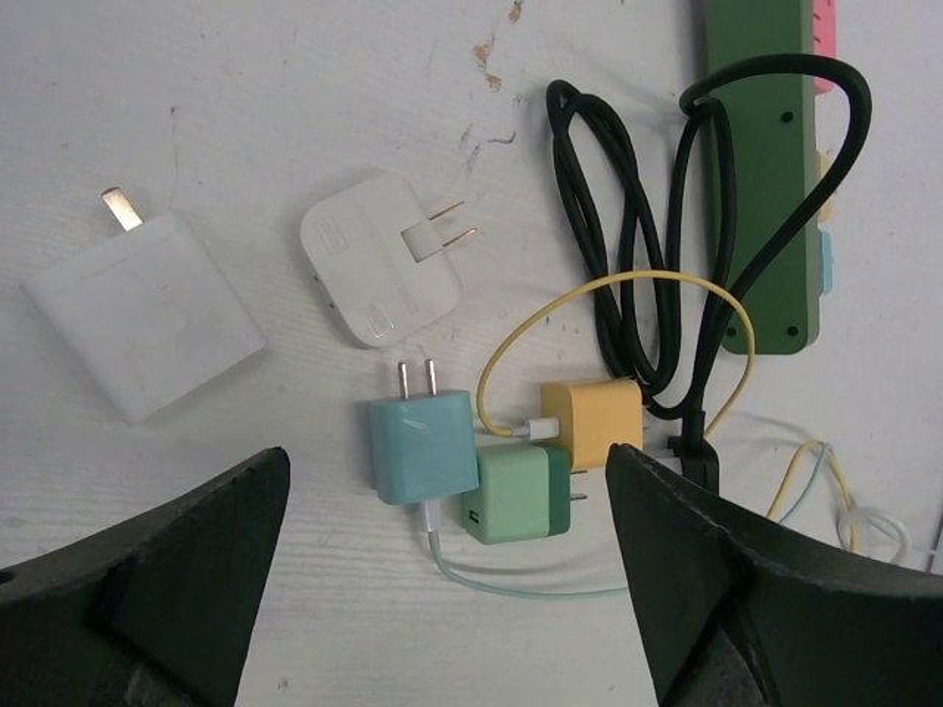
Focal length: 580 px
the green adapter at (519, 501) physical width:
5.0 cm
the yellow plug at (597, 413) z-depth:
27.2 cm
the green adapter at (519, 501) depth estimate:
25.5 cm
Euclidean distance the white adapter at (145, 308) to the green adapter at (519, 501):
16.5 cm
